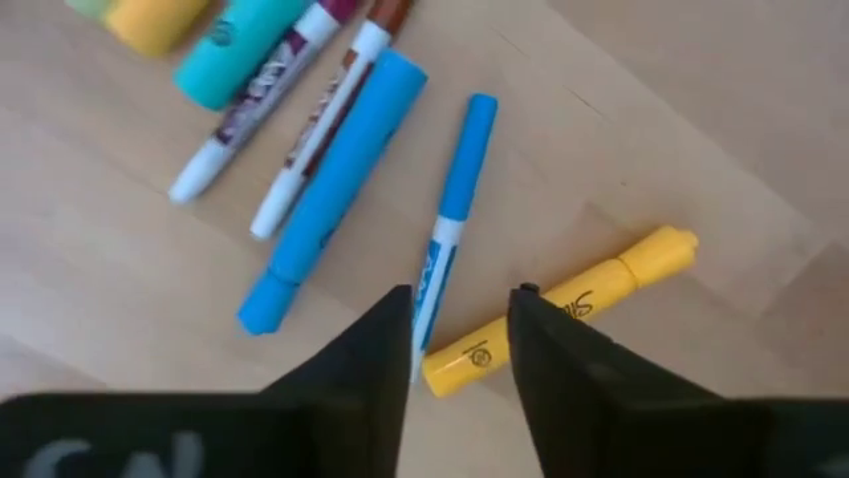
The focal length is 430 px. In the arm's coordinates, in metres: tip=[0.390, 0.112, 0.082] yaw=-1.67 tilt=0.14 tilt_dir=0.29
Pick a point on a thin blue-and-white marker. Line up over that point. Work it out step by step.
Thin blue-and-white marker: pixel (453, 213)
Where the gripper would land: (462, 242)
Gap right in the image: about -0.005 m
Gap up in the image: about 0.016 m
Image right, in the arm's axes = (cos(yaw), sin(yaw)) = (cos(-1.67), sin(-1.67)) = (-0.099, -0.995)
Image up, in the arm's axes = (-sin(yaw), cos(yaw)) = (0.995, -0.099)
Move = gap right * image right + gap up * image up = -0.005 * (-0.099, -0.995) + 0.016 * (0.995, -0.099) = (0.016, 0.003) m
Goal = tip + move = (0.390, 0.112) + (0.016, 0.003) = (0.406, 0.115) m
Distance to move = sqrt(0.016^2 + 0.003^2) = 0.016 m
Lined up before the move (within 0.02 m)? 0.016 < 0.02, so yes
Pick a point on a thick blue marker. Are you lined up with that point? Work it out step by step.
Thick blue marker: pixel (330, 197)
Where the gripper would land: (462, 242)
Gap right in the image: about -0.050 m
Gap up in the image: about 0.022 m
Image right, in the arm's axes = (cos(yaw), sin(yaw)) = (cos(-1.67), sin(-1.67)) = (-0.099, -0.995)
Image up, in the arm's axes = (-sin(yaw), cos(yaw)) = (0.995, -0.099)
Move = gap right * image right + gap up * image up = -0.050 * (-0.099, -0.995) + 0.022 * (0.995, -0.099) = (0.027, 0.048) m
Goal = tip + move = (0.390, 0.112) + (0.027, 0.048) = (0.417, 0.160) m
Distance to move = sqrt(0.027^2 + 0.048^2) = 0.055 m
Lined up (within 0.02 m)? 0.055 >= 0.02, so no
